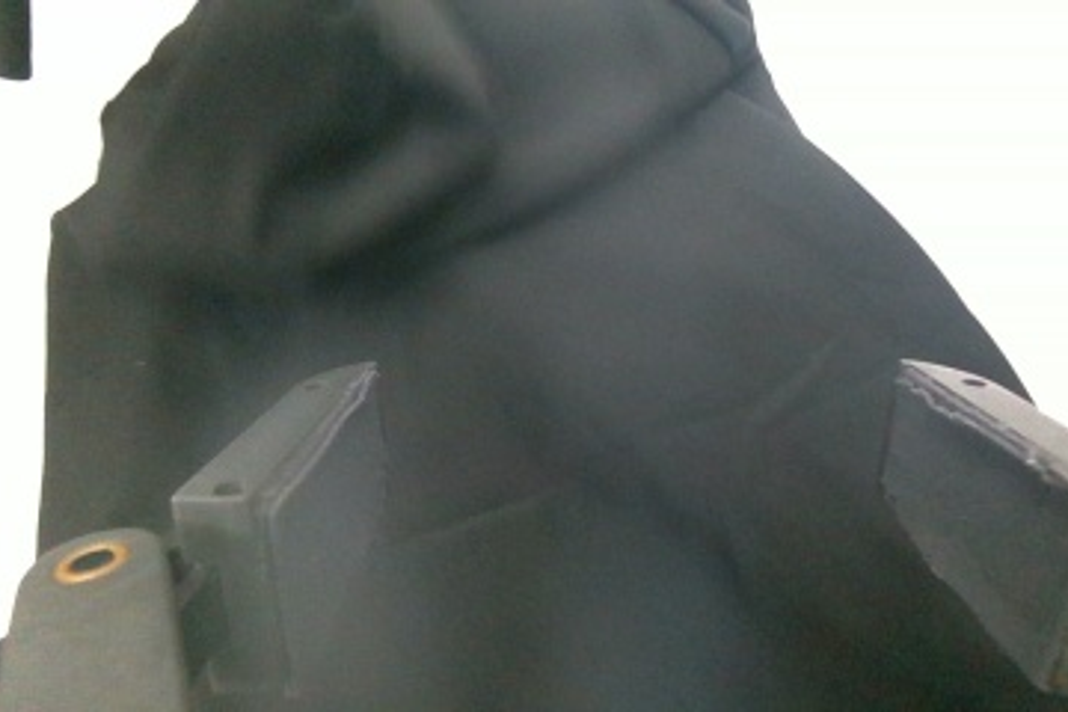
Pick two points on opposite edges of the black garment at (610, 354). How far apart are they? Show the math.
Physical size ≈ 22.7 cm
Edges: (51, 354), (998, 354)
Size in pixels = 998 - 51 = 947 px
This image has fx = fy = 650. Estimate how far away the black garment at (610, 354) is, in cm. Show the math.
Distance = focal length * physical size / size in pixels = 650 * 22.7 / 947 = 15.6 cm
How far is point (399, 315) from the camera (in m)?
0.16
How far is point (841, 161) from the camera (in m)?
0.17
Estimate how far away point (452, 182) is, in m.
0.18
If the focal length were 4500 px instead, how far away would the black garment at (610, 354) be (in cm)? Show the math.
Distance = focal length * physical size / size in pixels = 4500 * 22.7 / 947 = 107.9 cm
